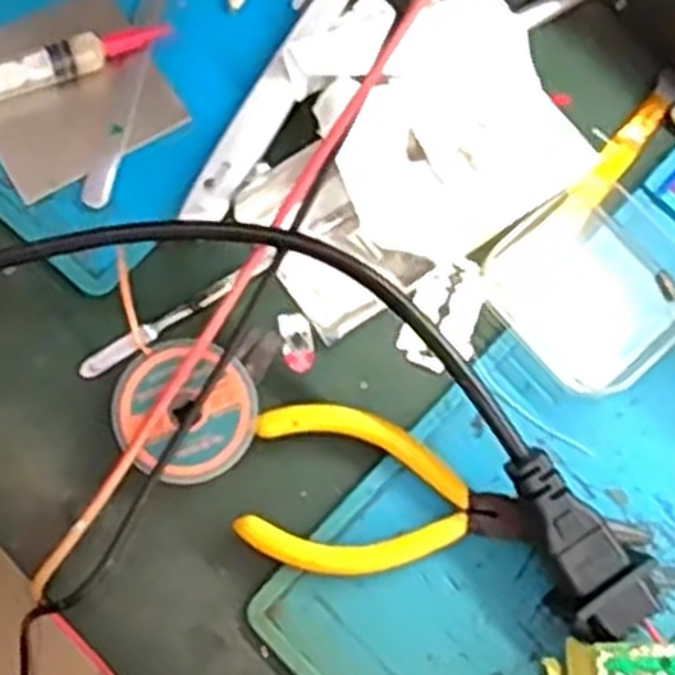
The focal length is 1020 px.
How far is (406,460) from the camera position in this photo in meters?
0.34

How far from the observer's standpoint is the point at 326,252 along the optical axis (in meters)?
0.32

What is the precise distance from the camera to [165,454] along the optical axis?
0.32 meters

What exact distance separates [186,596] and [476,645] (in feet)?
0.30

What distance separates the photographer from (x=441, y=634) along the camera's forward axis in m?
0.33

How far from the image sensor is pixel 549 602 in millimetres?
337

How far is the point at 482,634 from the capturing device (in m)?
0.33

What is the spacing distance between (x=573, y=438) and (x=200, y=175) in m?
0.15

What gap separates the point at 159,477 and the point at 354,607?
0.07m

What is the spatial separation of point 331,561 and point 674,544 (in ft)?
0.38

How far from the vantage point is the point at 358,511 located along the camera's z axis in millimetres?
337

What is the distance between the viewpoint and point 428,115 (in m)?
0.36

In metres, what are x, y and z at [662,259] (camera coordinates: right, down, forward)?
(0.115, -0.028, 0.374)

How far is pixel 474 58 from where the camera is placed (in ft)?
1.23

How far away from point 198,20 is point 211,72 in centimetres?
2.2

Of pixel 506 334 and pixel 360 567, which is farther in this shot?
pixel 506 334

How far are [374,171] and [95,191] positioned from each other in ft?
0.32

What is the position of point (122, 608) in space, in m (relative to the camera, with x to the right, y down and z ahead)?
(-0.069, 0.086, 0.323)

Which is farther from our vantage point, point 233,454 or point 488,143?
point 488,143

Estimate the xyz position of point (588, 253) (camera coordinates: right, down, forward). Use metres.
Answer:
(0.089, -0.030, 0.372)
